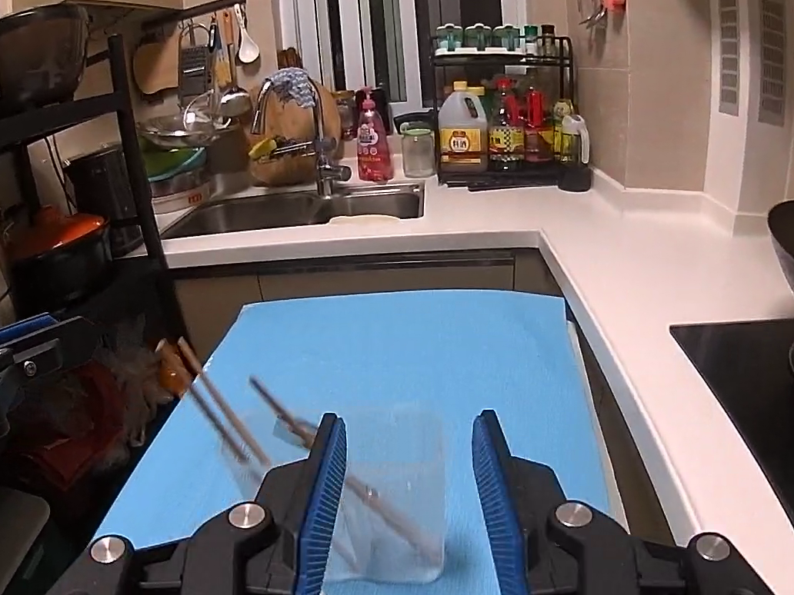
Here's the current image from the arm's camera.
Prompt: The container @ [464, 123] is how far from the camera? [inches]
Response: 46 in.

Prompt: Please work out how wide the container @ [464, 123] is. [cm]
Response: 13 cm.

